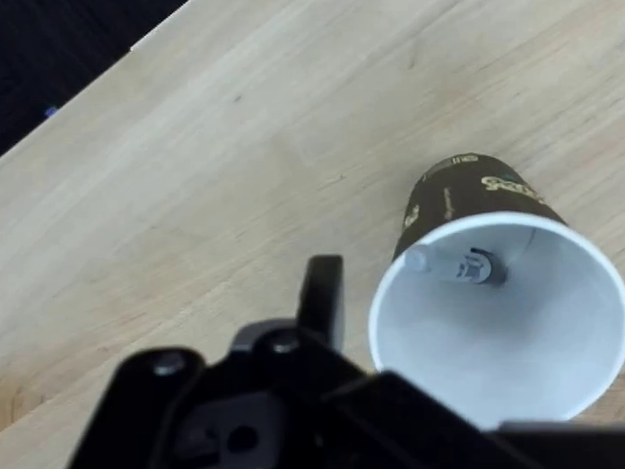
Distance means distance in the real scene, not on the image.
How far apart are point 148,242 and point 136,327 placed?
5.1cm

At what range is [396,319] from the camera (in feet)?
0.778

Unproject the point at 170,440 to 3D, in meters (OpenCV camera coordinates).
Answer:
(-0.019, 0.029, 0.097)

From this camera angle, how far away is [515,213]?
0.201m

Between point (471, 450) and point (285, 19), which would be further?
point (285, 19)

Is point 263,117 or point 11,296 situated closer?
point 263,117

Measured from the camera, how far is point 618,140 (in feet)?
0.956

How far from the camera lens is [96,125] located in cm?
32.0

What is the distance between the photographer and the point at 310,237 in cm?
33.1

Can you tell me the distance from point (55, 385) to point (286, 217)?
166 millimetres

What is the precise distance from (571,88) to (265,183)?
0.150 metres

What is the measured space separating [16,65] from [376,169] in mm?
1119

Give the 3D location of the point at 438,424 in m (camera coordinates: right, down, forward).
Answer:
(0.017, 0.025, 0.087)

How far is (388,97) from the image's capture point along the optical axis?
11.70 inches

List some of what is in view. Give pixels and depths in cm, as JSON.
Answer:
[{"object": "cup", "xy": [463, 184], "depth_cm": 24.9}]

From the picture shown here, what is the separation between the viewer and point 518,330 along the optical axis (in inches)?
10.48

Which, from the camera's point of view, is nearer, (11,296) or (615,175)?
(615,175)

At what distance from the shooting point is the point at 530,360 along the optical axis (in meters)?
0.247
